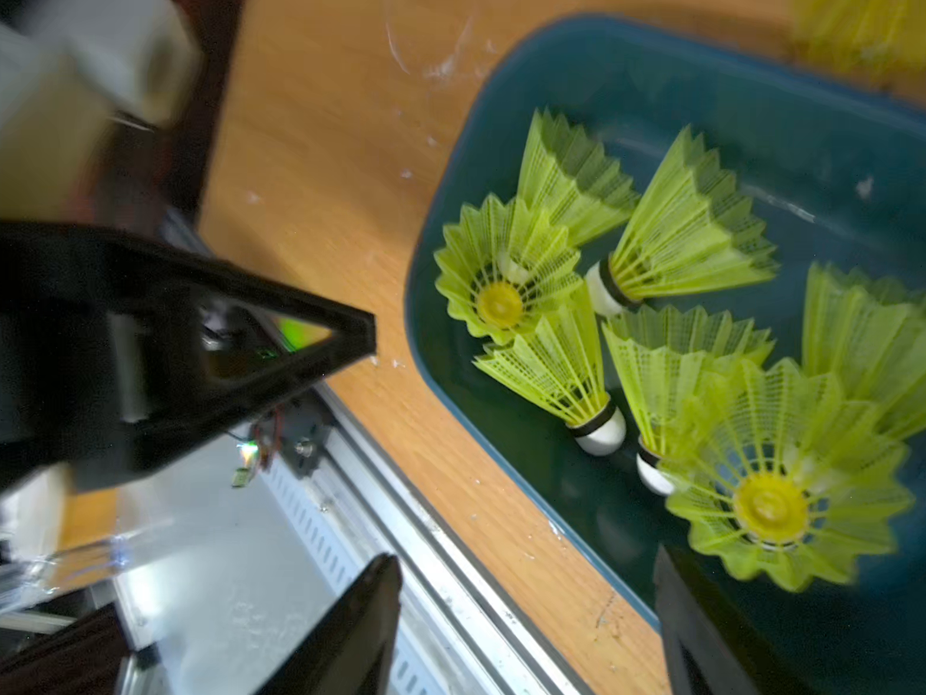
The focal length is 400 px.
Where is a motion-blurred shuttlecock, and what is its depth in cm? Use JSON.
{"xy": [788, 494], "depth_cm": 15.1}
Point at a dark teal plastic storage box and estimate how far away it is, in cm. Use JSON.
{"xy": [898, 192], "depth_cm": 12.8}
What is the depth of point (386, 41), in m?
0.306
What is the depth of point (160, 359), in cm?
10.9
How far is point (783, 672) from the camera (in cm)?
6.3
